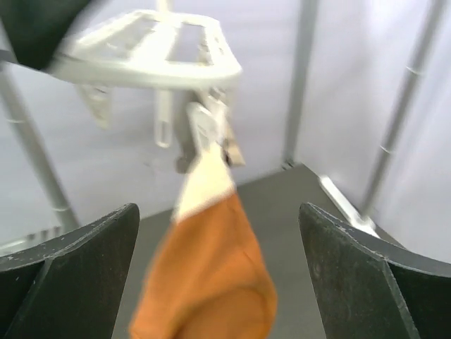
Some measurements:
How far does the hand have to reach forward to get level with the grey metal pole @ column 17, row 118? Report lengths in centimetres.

18.6

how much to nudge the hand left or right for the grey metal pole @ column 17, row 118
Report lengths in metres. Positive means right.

-0.250

